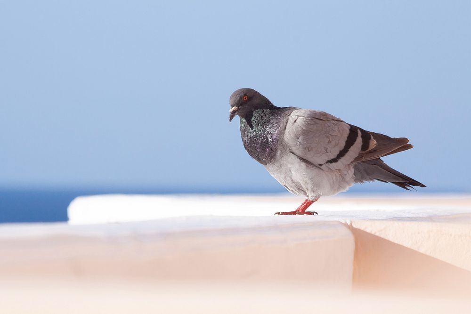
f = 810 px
Operator: Find the distance between the pigeon seen at (313, 148) and the camera.
Robot: 1.187 m.
Operator: Tell me how long the pigeon seen at (313, 148) is, end to end.
Robot: 0.310 m.
